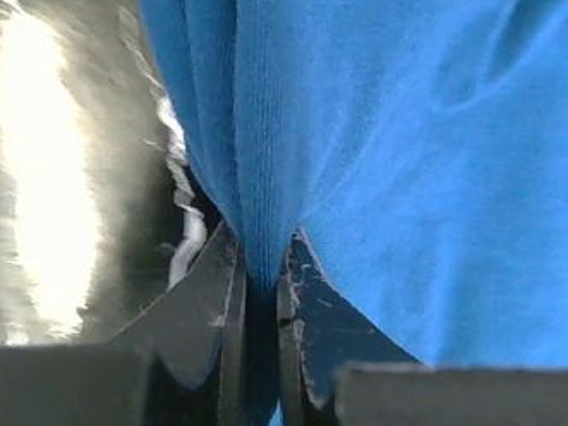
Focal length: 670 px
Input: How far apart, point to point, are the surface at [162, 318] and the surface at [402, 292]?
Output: 16.2 centimeters.
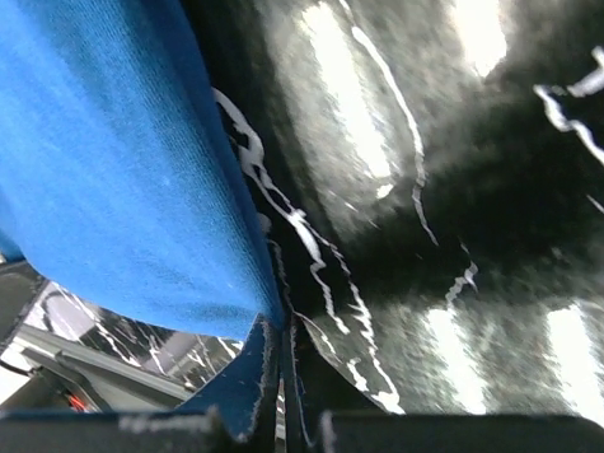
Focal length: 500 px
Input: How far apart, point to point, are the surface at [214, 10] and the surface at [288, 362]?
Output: 7.6 centimeters.
